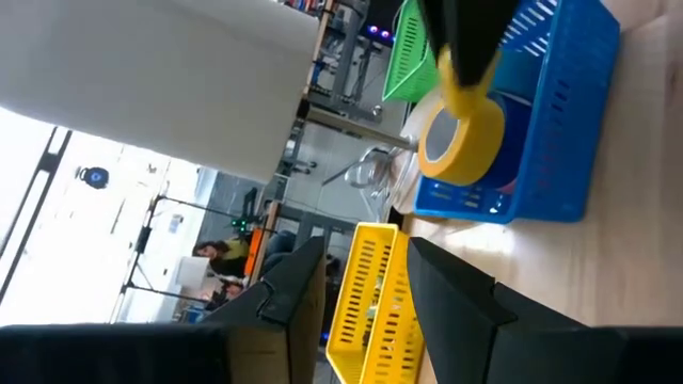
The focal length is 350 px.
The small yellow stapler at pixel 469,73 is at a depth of 6.8 in.
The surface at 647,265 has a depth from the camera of 6.4 in.
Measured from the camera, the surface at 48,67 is 9.2 in away.
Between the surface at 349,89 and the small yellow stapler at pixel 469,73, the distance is 126.6 in.
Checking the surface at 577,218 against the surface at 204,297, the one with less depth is the surface at 577,218.
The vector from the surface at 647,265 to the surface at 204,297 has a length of 116.5 in.
